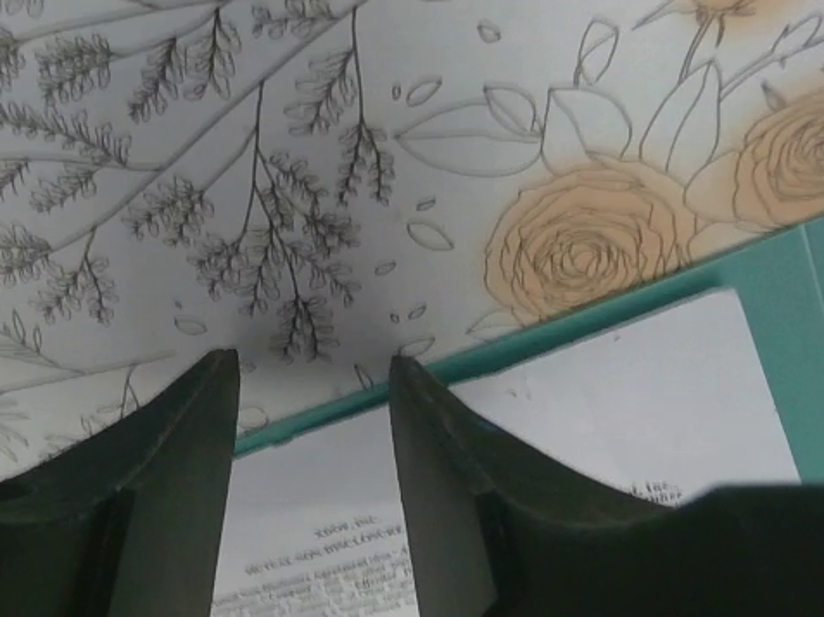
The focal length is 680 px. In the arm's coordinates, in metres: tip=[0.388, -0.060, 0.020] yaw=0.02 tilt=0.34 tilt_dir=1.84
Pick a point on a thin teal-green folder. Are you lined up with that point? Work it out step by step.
Thin teal-green folder: at (809, 280)
Going straight down, the gripper lands at: (313, 358)
Offset right in the image ≈ 0.097 m
Offset up in the image ≈ 0.028 m
Image right, in the arm's axes = (cos(yaw), sin(yaw)) = (cos(0.02), sin(0.02)) = (1.000, 0.020)
Image up, in the arm's axes = (-sin(yaw), cos(yaw)) = (-0.020, 1.000)
Move = offset right * image right + offset up * image up = 0.097 * (1.000, 0.020) + 0.028 * (-0.020, 1.000) = (0.096, 0.030) m
New position = tip + move = (0.388, -0.060) + (0.096, 0.030) = (0.484, -0.030) m
Distance to move = sqrt(0.096^2 + 0.030^2) = 0.101 m
Lined up (within 0.02 m)? 0.101 >= 0.02, so no
